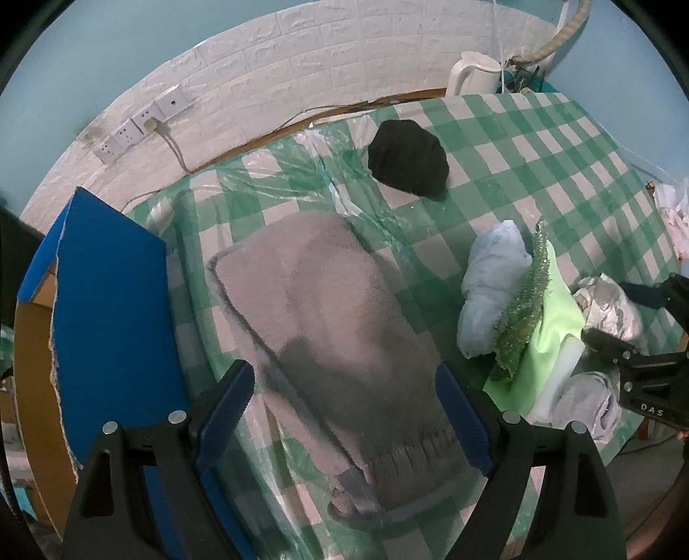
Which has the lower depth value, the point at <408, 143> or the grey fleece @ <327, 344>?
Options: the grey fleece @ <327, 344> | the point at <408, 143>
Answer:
the grey fleece @ <327, 344>
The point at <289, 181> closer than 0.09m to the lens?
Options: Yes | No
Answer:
No
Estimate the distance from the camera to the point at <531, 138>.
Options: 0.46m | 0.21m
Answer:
0.21m
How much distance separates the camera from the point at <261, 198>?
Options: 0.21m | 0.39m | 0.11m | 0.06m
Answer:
0.21m
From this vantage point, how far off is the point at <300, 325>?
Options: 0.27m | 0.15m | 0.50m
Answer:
0.15m
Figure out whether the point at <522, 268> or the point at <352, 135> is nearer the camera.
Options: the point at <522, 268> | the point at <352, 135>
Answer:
the point at <522, 268>
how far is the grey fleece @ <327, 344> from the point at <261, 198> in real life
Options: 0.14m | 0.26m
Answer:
0.14m
